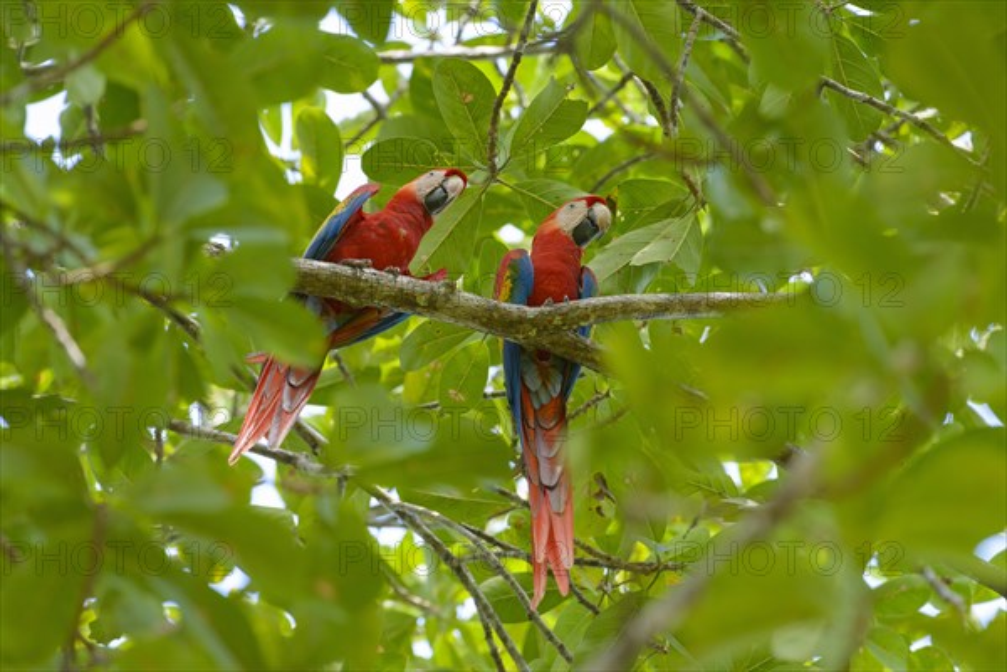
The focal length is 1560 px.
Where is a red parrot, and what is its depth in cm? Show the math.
Position in the image: (547, 375)
Edge pixels: (534, 607), (564, 204)
Size in pixels = √((564 − 534)² + (607 − 204)²) = 404 px
Real size ≈ 80.0 cm
Depth = focal length × real size / size in pixels = 1560 × 80.0 / 404 = 308.9 cm
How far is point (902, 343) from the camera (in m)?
1.58
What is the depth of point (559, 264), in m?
3.18
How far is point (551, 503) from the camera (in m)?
2.88
